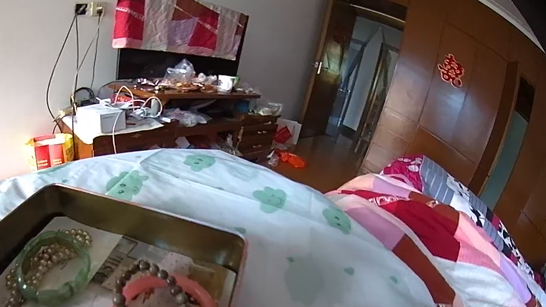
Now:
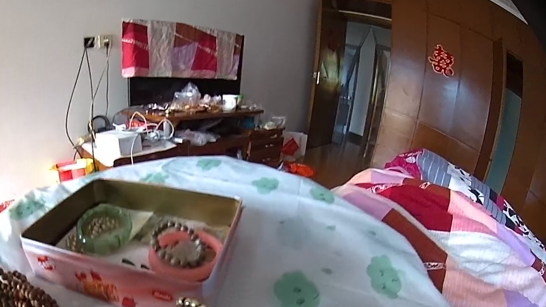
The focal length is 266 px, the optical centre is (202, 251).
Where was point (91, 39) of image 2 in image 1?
[83, 6]
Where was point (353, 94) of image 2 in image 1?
[352, 88]
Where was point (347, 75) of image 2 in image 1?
[348, 69]
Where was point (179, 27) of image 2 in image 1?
[180, 0]
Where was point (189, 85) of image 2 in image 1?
[184, 62]
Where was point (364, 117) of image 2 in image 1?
[360, 113]
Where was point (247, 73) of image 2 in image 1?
[247, 56]
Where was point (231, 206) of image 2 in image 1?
[230, 241]
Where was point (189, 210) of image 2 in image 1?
[171, 236]
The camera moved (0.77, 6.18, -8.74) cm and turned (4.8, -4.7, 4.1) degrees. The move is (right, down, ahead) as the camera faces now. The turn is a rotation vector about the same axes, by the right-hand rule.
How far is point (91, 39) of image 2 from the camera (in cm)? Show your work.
Match in image 1: (83, 6)
Lens distortion: too large to triangulate
Depth: about 103.6 cm
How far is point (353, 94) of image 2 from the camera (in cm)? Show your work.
Match in image 1: (352, 88)
Lens distortion: too large to triangulate
Depth: about 340.2 cm
